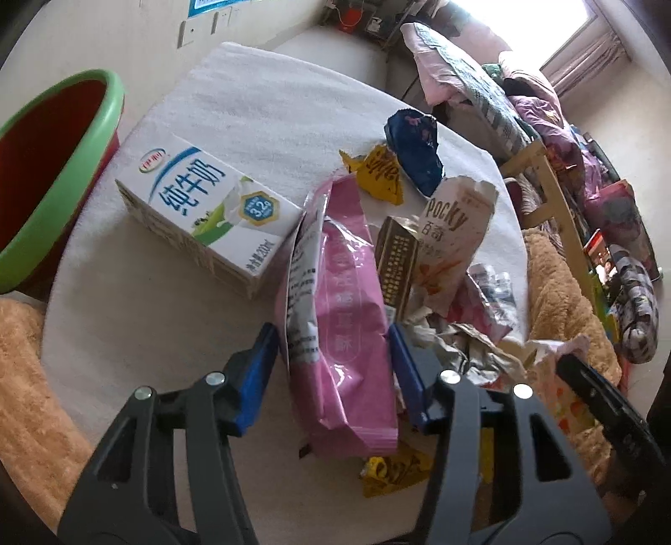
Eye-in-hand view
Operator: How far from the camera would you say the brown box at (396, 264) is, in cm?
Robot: About 14.5cm.
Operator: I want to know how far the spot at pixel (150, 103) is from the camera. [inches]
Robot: About 6.6in.
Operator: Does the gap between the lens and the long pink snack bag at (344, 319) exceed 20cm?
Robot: No.
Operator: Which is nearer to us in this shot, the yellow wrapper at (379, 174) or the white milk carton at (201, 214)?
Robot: The white milk carton.
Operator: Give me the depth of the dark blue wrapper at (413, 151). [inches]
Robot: About 9.4in.
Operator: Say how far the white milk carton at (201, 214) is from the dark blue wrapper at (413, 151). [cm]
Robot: About 21.3cm.
